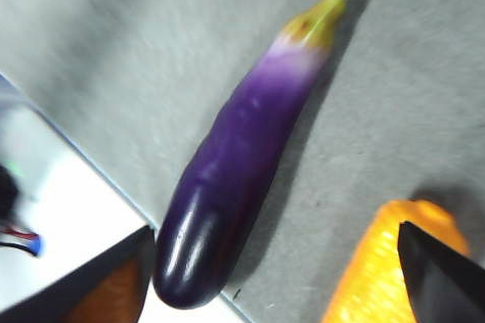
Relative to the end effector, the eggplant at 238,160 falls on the left.
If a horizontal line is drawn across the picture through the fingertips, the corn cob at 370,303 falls below it.
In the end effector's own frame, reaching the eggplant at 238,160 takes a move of 21 mm left, 35 mm down and 123 mm forward.
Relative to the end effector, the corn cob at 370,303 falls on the right.
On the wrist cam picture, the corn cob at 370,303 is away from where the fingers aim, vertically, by 67 mm down.
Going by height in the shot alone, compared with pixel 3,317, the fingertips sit higher.
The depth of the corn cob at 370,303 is 194 mm.
